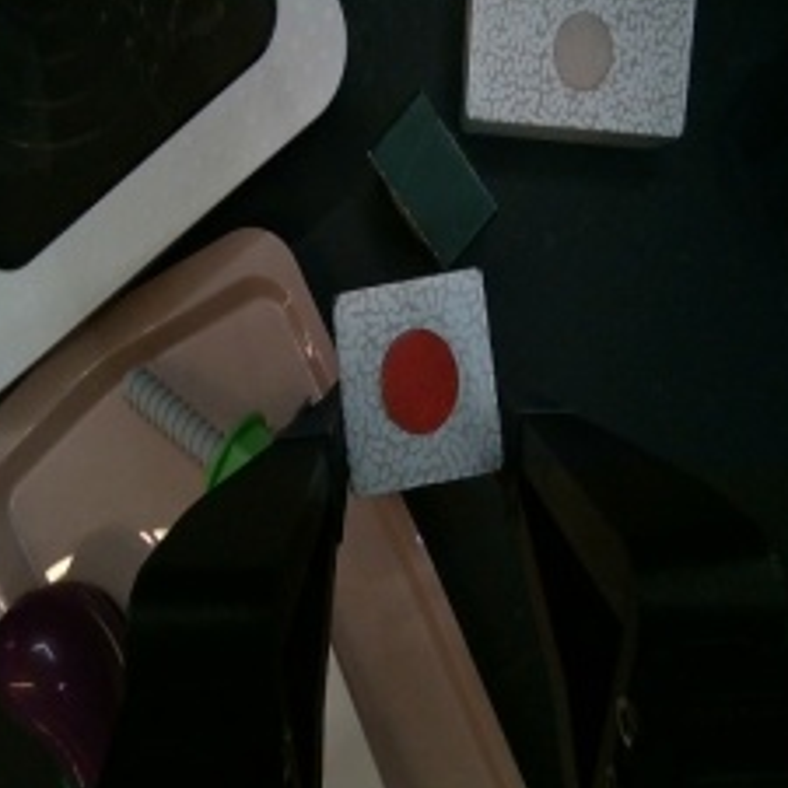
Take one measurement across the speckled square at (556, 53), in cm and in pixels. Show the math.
Physical span ≈ 6.9 cm
Endpoints: (466, 46), (689, 65)
Apparent span = √((689 − 466)² + (65 − 46)²) = 224 px
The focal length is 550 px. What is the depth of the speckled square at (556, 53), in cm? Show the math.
Depth = focal length × physical span ÷ apparent span = 550 × 6.9 ÷ 224 = 16.9 cm
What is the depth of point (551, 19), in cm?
16.7
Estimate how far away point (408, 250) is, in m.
0.192
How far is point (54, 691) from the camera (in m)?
0.176
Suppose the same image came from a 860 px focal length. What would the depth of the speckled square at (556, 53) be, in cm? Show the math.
Depth = focal length × physical span ÷ apparent span = 860 × 6.9 ÷ 224 = 26.5 cm
